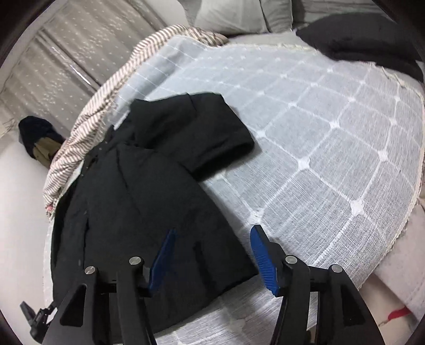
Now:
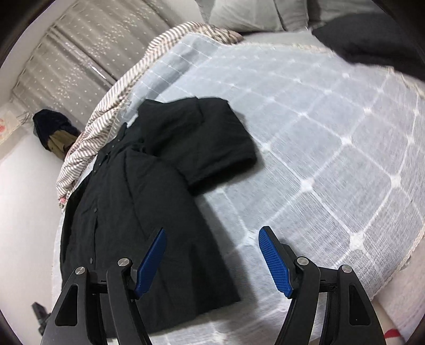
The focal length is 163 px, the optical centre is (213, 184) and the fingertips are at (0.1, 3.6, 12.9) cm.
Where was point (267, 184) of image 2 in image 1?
[266, 166]
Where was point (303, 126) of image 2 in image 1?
[294, 114]
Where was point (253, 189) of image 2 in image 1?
[252, 172]
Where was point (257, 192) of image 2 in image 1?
[257, 174]
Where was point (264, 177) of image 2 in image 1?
[262, 160]
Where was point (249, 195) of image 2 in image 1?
[250, 178]
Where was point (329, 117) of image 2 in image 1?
[317, 105]
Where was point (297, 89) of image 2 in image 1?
[285, 84]
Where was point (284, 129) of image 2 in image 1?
[277, 118]
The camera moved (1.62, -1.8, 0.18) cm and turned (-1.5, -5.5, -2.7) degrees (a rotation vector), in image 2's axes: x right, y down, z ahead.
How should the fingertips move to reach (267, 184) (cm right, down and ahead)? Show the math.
In image 1: (266, 166)
Lens distortion: small
Without the rotation = (266, 166) rotated by (1.5, 5.5, 2.7) degrees = (285, 164)
Parallax in y = 164 − 184 = -20 px
Pixels from centre = 164 − 184 = -20 px
Depth = (focal length × move down − pixels from centre × move ahead) / parallax = (163 × (-1.8) − (-20) × 0.18) / (-20) = (-293.4 − (-3.6)) / (-20) = -289.8 / (-20) = 14.5 cm
Right of the camera ≈ 5.0 cm
Down from the camera ≈ 0.1 cm
Offset = (right, down, depth) − fingertips = (5.0, 0.1, 14.5) − (0.1, 3.6, 12.9) = (4.9, -3.5, 1.6) cm
Between the fingers? no
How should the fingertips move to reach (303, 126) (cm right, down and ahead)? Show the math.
In image 1: (294, 114)
Lens distortion: too large to triangulate
Depth by eye ≈ 14.5 cm
Right of the camera ≈ 9.5 cm
Down from the camera ≈ -6.1 cm
Offset = (right, down, depth) − fingertips = (9.5, -6.1, 14.5) − (0.1, 3.6, 12.9) = (9.4, -9.7, 1.6) cm
Between the fingers? no
